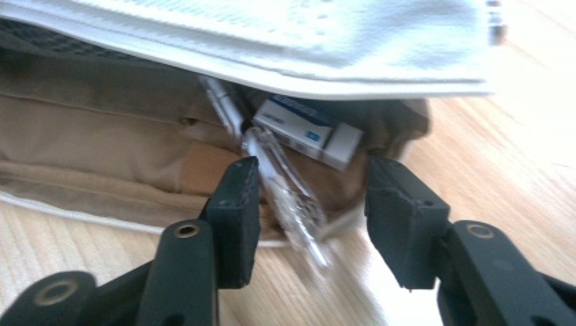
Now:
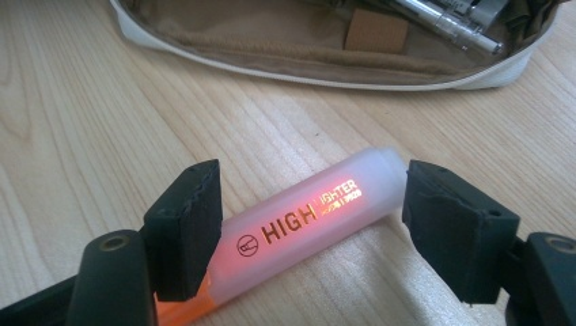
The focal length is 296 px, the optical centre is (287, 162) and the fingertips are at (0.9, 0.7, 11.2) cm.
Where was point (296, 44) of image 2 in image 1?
[128, 181]
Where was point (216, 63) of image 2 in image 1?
[34, 203]
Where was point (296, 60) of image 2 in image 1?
[127, 198]
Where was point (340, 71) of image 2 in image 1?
[172, 214]
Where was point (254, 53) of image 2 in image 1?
[82, 188]
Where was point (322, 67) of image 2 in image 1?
[153, 208]
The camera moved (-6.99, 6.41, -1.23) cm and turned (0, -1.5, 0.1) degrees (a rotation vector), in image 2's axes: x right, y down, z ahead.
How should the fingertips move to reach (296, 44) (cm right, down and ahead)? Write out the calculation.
Same point in image 1: (128, 181)
Lens distortion: small
Corrected for the turn = (128, 181) rotated by (0, 1.5, -0.1) degrees = (138, 181)
Disparity in x = 138 - 296 = -158 px
Pixels from centre = 138 - 287 = -149 px
Depth = (focal length * move right - pixels from centre * move ahead) / disparity = (296 * (-6.99) - (-149) * (-1.23)) / (-158) = (-2069.04 - 183.27) / (-158) = -2252.31 / (-158) = 14.3 cm
Right of the camera = (x - centre x) * depth / focal length = (296 - 287) * 14.3 / 296 = 0.4 cm
Down from the camera = (y - centre y) * depth / focal length = (44 - 162) * 14.3 / 296 = -5.7 cm
Offset = (right, down, depth) - fingertips = (0.4, -5.7, 14.3) - (0.9, 0.7, 11.2) = (-0.5, -6.4, 3.1) cm
Between the fingers? no
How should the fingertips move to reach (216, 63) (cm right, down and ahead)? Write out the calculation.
Same point in image 1: (34, 203)
Lens distortion: small
Corrected for the turn = (34, 203) rotated by (0, 1.5, -0.1) degrees = (47, 203)
Disparity in x = 47 - 216 = -169 px
Pixels from centre = 47 - 287 = -240 px
Depth = (focal length * move right - pixels from centre * move ahead) / disparity = (296 * (-6.99) - (-240) * (-1.23)) / (-169) = (-2069.04 - 295.2) / (-169) = -2364.24 / (-169) = 14.0 cm
Right of the camera = (x - centre x) * depth / focal length = (216 - 287) * 14.0 / 296 = -3.4 cm
Down from the camera = (y - centre y) * depth / focal length = (63 - 162) * 14.0 / 296 = -4.7 cm
Offset = (right, down, depth) - fingertips = (-3.4, -4.7, 14.0) - (0.9, 0.7, 11.2) = (-4.3, -5.4, 2.8) cm
Between the fingers? no
